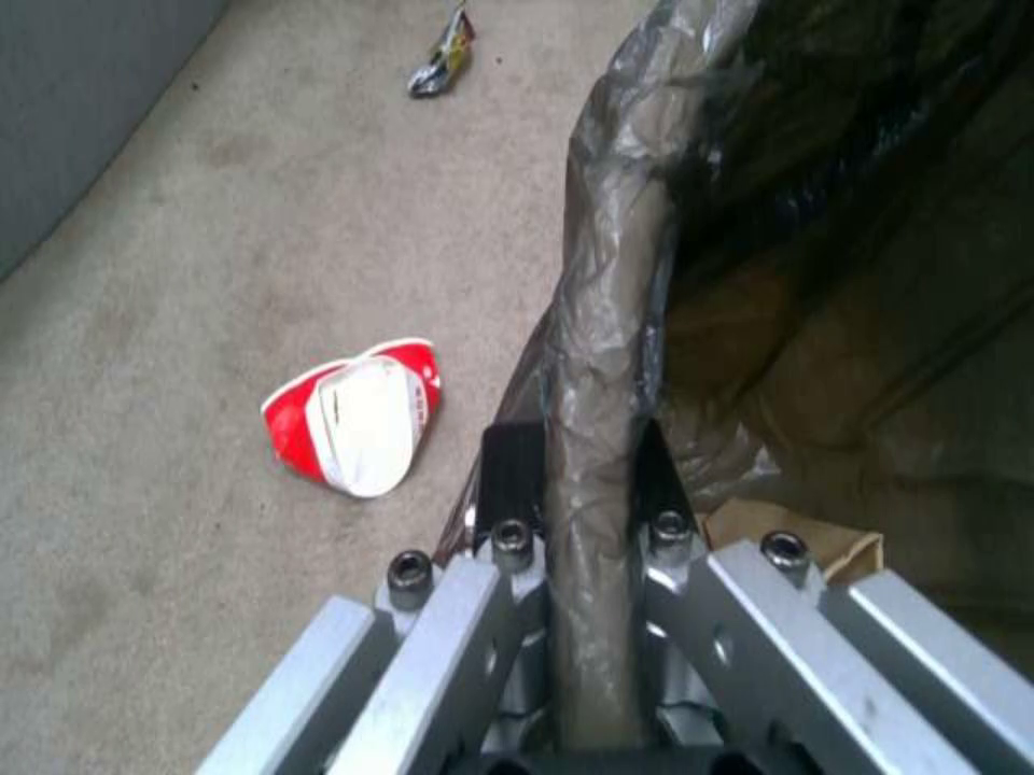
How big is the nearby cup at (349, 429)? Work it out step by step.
True size ≈ 14.4 cm
Opposite edges: (277, 455), (439, 399)
Size in pixels = sqrt((439 - 277)^2 + (455 - 399)^2) = 171 px
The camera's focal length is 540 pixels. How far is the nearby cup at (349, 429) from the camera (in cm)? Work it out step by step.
Distance = focal length * true size / size in pixels = 540 * 14.4 / 171 = 45.5 cm
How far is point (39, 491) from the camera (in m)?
0.44
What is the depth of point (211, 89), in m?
0.80
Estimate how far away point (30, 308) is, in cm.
54.8
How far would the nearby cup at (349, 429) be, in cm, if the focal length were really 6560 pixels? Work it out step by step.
Distance = focal length * true size / size in pixels = 6560 * 14.4 / 171 = 552.4 cm
